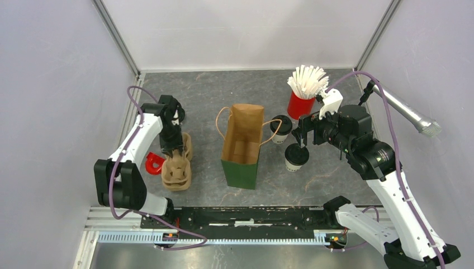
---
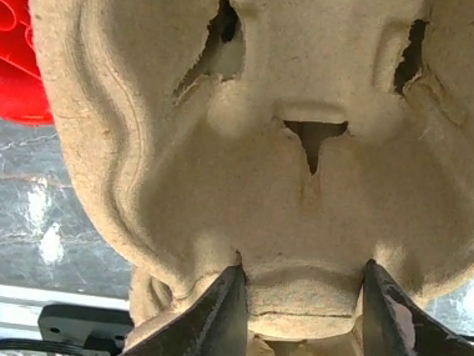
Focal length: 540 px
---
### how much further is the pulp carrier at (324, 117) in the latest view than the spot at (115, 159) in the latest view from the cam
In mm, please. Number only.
38

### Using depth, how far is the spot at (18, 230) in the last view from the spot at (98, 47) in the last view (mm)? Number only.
227

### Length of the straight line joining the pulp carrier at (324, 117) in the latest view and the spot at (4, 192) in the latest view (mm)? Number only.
192

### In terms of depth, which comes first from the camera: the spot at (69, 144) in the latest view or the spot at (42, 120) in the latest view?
spot at (69, 144) in the latest view

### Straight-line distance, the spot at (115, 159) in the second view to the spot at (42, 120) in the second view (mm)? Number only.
133

